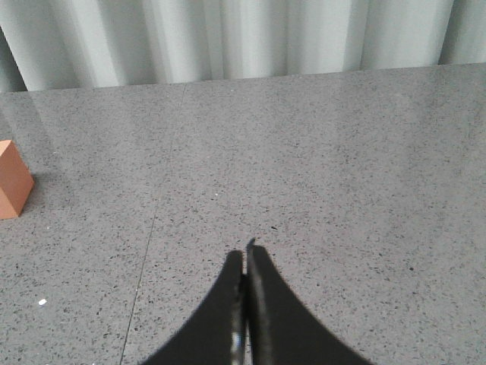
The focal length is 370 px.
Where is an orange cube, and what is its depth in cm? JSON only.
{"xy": [16, 179], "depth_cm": 41.0}
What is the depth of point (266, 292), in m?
0.086
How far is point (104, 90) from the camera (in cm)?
64.2
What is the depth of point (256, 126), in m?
0.528
